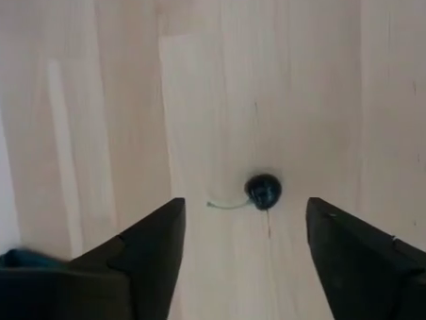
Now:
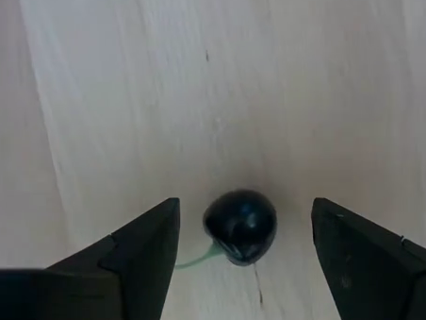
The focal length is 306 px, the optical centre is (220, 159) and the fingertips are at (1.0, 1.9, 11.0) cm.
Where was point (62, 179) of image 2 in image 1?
[172, 158]
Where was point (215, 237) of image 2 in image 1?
[250, 195]
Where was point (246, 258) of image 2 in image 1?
[264, 207]
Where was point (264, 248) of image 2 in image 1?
[274, 202]
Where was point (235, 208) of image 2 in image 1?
[261, 182]
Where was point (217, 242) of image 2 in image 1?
[251, 198]
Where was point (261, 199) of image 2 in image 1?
[274, 179]
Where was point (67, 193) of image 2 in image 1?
[173, 166]
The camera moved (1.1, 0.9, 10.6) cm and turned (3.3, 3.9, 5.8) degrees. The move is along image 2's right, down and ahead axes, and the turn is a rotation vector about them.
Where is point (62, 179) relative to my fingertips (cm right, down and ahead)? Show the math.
Same point in image 1: (172, 158)
Lens distortion: small
Without the rotation = (172, 158) rotated by (-3.3, -3.9, -5.8) degrees = (151, 182)
Parallax in x = 151 - 62 = 89 px
Pixels from centre = 151 - 220 = -69 px
Depth = (focal length * move right - pixels from centre * move ahead) / parallax = (306 * 1.1 - (-69) * 10.6) / 89 = (336.6 - (-731.4)) / 89 = 1068 / 89 = 12.0 cm
Right of the camera = (x - centre x) * depth / focal length = (62 - 220) * 12.0 / 306 = -6.2 cm
Down from the camera = (y - centre y) * depth / focal length = (179 - 159) * 12.0 / 306 = 0.8 cm
Offset = (right, down, depth) - fingertips = (-6.2, 0.8, 12.0) - (1.0, 1.9, 11.0) = (-7.2, -1.1, 1.0) cm
Between the fingers? no
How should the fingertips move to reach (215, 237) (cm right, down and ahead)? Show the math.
Same point in image 1: (250, 195)
Lens distortion: small
Without the rotation = (250, 195) rotated by (-3.3, -3.9, -5.8) degrees = (234, 211)
Parallax in y = 211 - 237 = -26 px
Pixels from centre = 211 - 159 = 52 px
Depth = (focal length * move down - pixels from centre * move ahead) / parallax = (306 * 0.9 - 52 * 10.6) / (-26) = (275.4 - 551.2) / (-26) = -275.8 / (-26) = 10.6 cm
Right of the camera = (x - centre x) * depth / focal length = (215 - 220) * 10.6 / 306 = -0.2 cm
Down from the camera = (y - centre y) * depth / focal length = (237 - 159) * 10.6 / 306 = 2.7 cm
Offset = (right, down, depth) - fingertips = (-0.2, 2.7, 10.6) - (1.0, 1.9, 11.0) = (-1.2, 0.8, -0.4) cm
Between the fingers? yes
